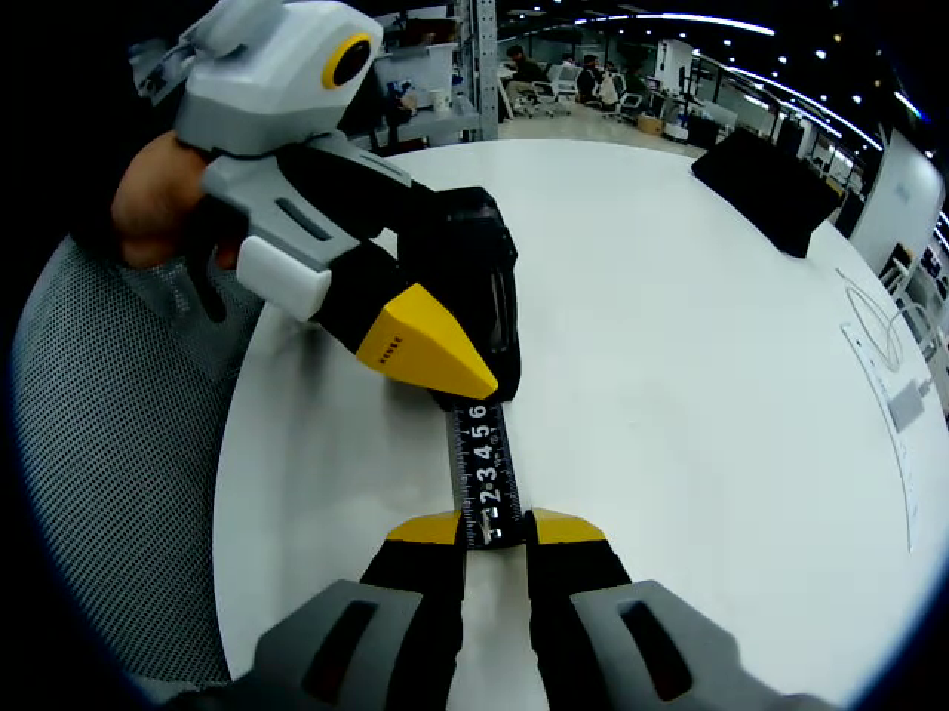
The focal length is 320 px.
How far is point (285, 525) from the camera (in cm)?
12.0
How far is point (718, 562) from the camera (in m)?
0.10
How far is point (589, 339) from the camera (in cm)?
17.6
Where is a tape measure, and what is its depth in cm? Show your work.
Position in the image: (482, 467)
Opposite edges: (454, 480), (513, 469)
Size in pixels = sqrt((513 - 454)^2 + (480 - 469)^2) = 60 px
True size ≈ 2.4 cm
Depth = focal length * true size / size in pixels = 320 * 2.4 / 60 = 12.8 cm
